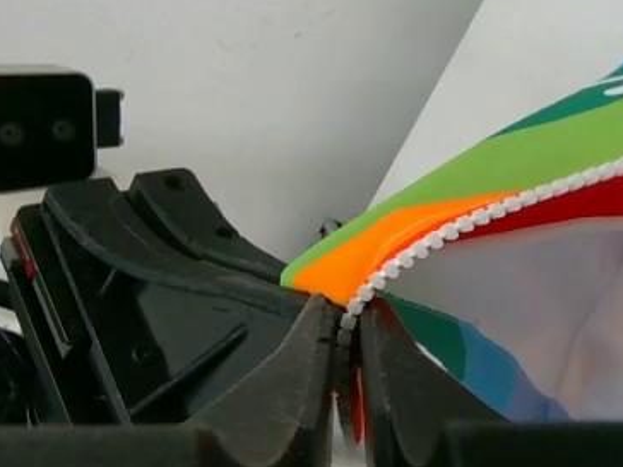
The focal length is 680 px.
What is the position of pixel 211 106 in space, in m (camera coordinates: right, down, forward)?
(-0.102, -0.127, 0.682)

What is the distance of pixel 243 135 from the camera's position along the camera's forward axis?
2.301 feet

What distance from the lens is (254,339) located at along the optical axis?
0.536 ft

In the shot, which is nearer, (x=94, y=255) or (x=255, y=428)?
(x=255, y=428)

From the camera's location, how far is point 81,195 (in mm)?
212

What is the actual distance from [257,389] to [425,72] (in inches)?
25.22

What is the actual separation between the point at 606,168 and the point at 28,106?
0.632 ft

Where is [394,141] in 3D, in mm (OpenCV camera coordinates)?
(88, -99, 726)

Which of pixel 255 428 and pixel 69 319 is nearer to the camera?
pixel 255 428

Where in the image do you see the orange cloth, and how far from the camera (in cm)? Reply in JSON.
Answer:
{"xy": [384, 247], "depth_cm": 14.3}

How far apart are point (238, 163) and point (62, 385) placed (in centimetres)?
53.0

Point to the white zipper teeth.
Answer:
[567, 183]

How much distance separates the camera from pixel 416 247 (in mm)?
139

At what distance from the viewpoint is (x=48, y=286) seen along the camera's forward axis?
0.204m

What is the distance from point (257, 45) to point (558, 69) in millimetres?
308

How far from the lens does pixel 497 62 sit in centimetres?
53.9

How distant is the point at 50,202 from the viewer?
21.1cm

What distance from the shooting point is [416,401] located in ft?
0.289
